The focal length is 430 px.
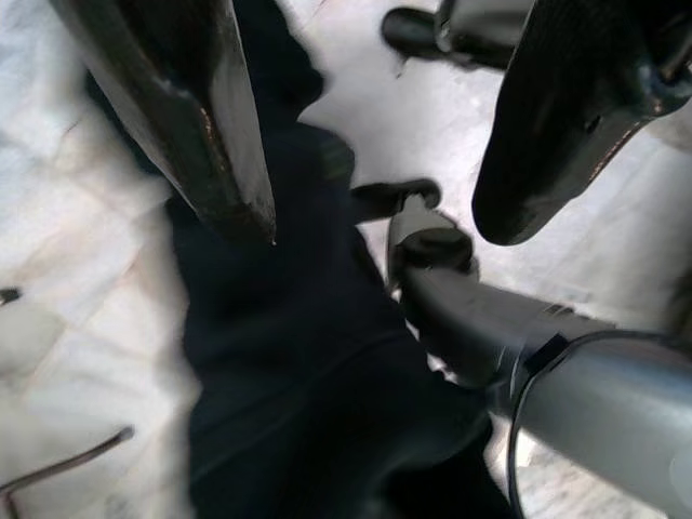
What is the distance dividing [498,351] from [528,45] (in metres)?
0.26

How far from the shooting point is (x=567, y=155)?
0.222 feet

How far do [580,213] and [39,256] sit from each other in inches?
40.46

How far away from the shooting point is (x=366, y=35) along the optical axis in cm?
66.8

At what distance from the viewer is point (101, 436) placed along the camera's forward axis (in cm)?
96.8

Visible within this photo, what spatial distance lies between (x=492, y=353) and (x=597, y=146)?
0.26 meters

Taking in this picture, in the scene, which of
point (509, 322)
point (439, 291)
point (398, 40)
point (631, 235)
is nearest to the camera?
point (509, 322)

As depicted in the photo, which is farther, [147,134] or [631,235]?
[631,235]

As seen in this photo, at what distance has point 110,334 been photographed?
863mm

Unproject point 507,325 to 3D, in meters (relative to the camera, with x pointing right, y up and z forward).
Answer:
(0.113, -0.039, 0.301)

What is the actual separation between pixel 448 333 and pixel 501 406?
74 millimetres

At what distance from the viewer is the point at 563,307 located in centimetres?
30.7

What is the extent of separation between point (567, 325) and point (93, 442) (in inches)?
41.87

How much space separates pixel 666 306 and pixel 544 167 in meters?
1.13

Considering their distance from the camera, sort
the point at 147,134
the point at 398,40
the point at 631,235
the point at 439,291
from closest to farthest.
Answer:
the point at 147,134, the point at 439,291, the point at 398,40, the point at 631,235

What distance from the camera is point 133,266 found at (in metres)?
0.81

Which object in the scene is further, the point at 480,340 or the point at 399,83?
the point at 399,83

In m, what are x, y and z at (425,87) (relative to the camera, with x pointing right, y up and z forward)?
(0.130, 0.301, 0.702)

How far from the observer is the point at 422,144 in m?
0.74

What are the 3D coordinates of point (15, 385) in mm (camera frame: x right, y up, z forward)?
(-694, -241, 893)

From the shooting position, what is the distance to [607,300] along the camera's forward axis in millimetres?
928

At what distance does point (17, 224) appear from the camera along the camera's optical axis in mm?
757

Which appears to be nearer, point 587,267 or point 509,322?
point 509,322
